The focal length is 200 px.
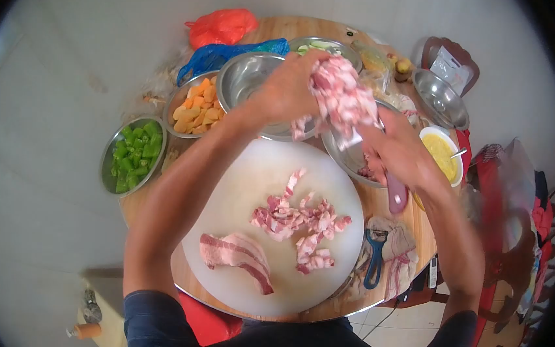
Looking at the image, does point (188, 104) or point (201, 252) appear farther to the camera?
point (188, 104)

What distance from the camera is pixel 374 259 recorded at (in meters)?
0.394

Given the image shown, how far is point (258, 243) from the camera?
38.4 centimetres

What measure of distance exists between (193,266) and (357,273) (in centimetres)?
37.9

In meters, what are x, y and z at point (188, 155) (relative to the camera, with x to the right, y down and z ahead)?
(-0.101, -0.021, 0.213)

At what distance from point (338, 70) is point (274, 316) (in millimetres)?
490

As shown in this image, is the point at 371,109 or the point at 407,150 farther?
the point at 371,109

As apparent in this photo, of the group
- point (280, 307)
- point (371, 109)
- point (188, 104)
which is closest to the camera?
point (371, 109)

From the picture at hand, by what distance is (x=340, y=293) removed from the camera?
14.75 inches

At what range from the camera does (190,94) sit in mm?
577

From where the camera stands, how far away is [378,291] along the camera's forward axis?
14.83 inches

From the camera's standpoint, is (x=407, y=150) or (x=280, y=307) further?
(x=280, y=307)

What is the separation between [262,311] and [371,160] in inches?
15.04

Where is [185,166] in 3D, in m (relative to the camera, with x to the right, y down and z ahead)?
(-0.102, -0.008, 0.207)

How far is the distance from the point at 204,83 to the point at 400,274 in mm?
773

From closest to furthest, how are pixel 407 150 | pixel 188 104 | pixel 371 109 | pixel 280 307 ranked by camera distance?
pixel 407 150 → pixel 371 109 → pixel 280 307 → pixel 188 104

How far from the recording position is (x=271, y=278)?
0.386 metres

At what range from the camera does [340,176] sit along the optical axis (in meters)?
0.467

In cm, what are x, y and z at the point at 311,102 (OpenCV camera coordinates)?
(4.6, -9.4, 25.4)

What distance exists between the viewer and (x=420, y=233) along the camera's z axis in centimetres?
42.5

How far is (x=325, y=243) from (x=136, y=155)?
548mm

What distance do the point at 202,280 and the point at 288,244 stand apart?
0.701 ft

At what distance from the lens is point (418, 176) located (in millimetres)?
186
